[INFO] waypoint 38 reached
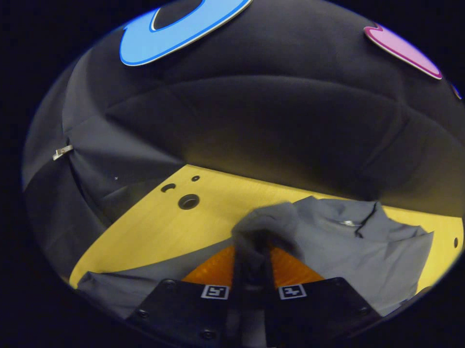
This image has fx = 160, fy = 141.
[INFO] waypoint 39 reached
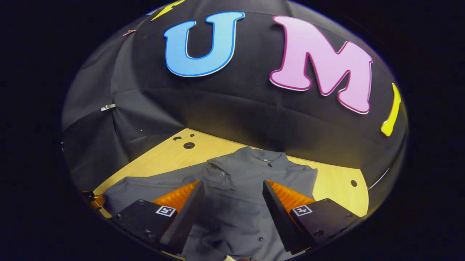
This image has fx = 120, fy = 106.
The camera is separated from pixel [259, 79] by 30.0cm.
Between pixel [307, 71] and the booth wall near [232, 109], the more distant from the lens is the booth wall near [232, 109].
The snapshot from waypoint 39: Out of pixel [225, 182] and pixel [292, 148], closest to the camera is pixel [225, 182].
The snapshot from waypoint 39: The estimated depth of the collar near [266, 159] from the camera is 45.0cm.
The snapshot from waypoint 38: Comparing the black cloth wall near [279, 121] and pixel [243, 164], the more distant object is pixel [243, 164].
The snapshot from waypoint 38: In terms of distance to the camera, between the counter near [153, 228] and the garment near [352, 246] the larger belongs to the counter.
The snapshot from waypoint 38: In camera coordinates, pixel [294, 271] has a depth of 8.0cm.
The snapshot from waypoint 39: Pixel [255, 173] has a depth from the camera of 38.3cm.
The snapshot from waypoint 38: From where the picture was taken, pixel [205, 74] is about 19.1cm away.
